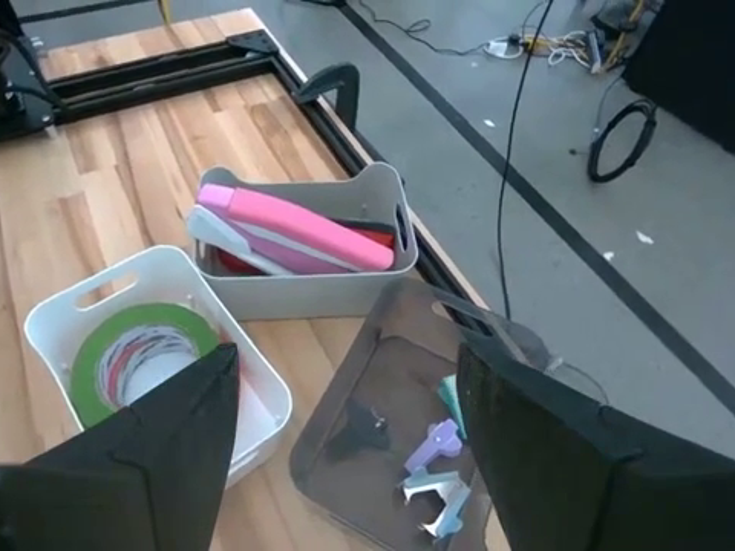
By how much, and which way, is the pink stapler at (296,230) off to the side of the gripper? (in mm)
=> left: 21 mm
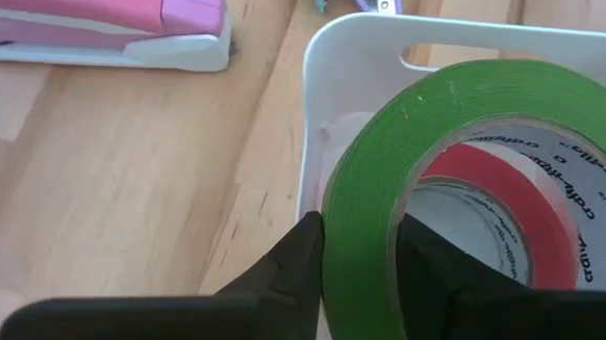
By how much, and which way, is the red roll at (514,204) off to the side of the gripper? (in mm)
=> right: 68 mm
